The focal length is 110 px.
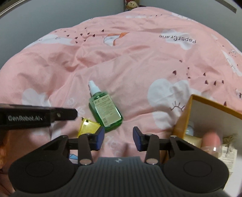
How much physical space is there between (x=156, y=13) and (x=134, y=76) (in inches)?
28.66

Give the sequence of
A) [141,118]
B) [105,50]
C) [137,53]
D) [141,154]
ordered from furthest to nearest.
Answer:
[105,50]
[137,53]
[141,118]
[141,154]

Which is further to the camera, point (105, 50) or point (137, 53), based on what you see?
point (105, 50)

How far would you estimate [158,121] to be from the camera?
229 mm

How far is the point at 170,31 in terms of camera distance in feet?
1.377

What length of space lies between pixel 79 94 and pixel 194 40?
50.5 cm

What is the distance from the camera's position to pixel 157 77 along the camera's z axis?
0.245 meters

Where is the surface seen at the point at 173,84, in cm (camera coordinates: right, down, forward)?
(12.3, -4.1, 23.6)

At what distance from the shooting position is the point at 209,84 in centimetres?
22.9

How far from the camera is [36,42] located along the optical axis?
0.885 ft

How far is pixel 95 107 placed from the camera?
0.231 m

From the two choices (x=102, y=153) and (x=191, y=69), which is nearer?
(x=102, y=153)

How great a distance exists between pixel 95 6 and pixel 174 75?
1598mm

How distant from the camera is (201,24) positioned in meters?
0.674

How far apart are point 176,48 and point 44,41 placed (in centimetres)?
47.7

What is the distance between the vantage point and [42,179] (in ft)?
0.110

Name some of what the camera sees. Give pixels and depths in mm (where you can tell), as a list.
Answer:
- orange box (183,118)
- green spray bottle (104,112): 229 mm

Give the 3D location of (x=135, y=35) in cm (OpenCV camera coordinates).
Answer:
(6.5, -28.0, 41.4)
